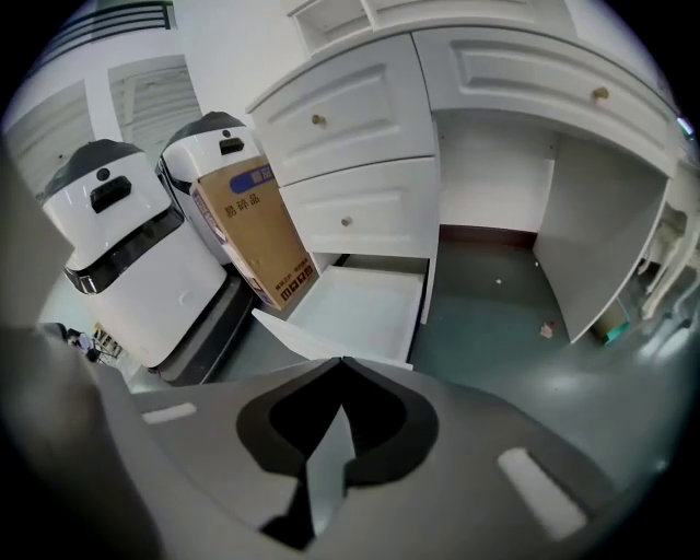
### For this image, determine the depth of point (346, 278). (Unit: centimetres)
54.6 centimetres

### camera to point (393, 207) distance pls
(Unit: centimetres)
31.4 centimetres

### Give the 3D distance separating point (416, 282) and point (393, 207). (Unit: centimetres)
21.7 centimetres

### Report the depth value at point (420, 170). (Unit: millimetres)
243 millimetres

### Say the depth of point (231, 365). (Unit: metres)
0.589 metres

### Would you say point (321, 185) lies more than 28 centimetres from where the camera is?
Yes

